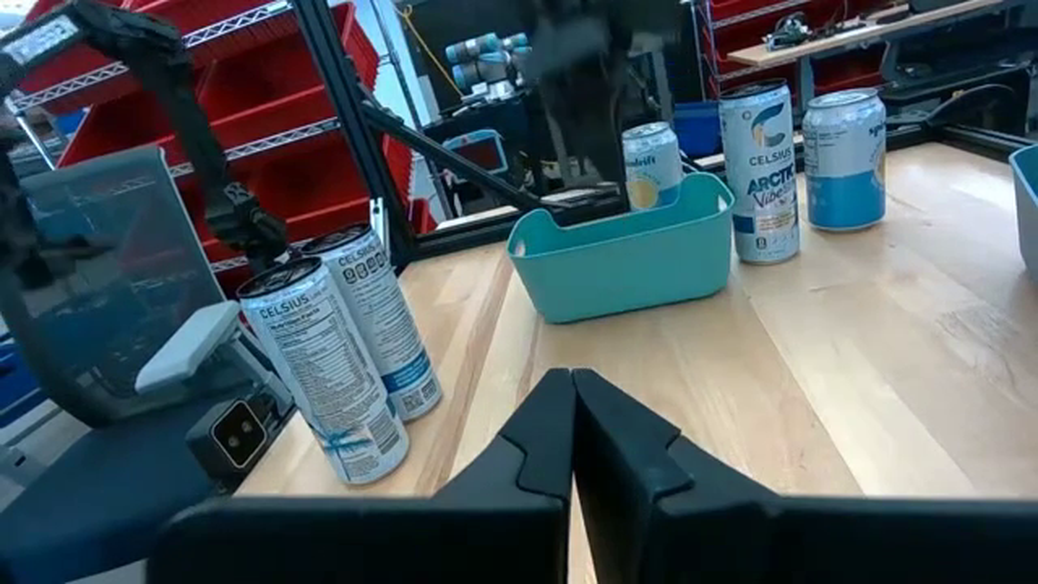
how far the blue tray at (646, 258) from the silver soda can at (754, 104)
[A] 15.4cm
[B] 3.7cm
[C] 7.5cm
[A]

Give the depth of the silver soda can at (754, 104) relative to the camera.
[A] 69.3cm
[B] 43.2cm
[B]

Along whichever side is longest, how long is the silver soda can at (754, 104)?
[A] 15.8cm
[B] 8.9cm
[A]

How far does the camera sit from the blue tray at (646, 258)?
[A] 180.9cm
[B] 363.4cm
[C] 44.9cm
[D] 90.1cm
[C]

